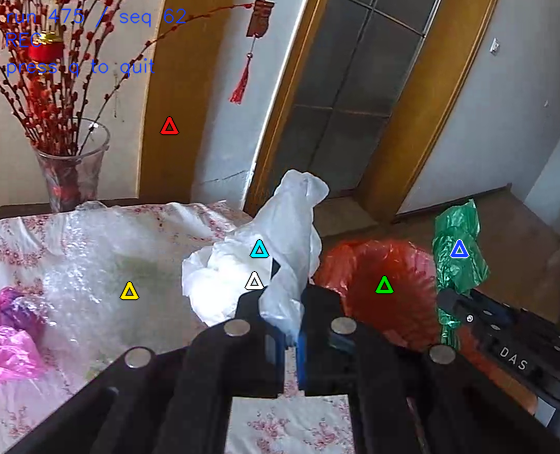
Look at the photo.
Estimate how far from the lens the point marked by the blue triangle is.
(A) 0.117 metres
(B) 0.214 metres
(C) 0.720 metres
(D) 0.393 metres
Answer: (B) 0.214 metres
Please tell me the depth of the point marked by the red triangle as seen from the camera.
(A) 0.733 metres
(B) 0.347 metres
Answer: (A) 0.733 metres
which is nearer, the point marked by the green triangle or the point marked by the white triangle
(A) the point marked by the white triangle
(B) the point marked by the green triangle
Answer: (A) the point marked by the white triangle
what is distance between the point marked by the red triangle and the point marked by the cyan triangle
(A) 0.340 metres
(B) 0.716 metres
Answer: (B) 0.716 metres
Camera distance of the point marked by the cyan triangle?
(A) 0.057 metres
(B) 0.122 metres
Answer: (B) 0.122 metres
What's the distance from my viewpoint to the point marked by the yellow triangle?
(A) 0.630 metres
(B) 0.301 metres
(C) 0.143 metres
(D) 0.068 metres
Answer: (B) 0.301 metres
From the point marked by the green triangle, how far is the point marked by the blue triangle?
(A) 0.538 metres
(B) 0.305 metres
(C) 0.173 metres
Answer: (B) 0.305 metres
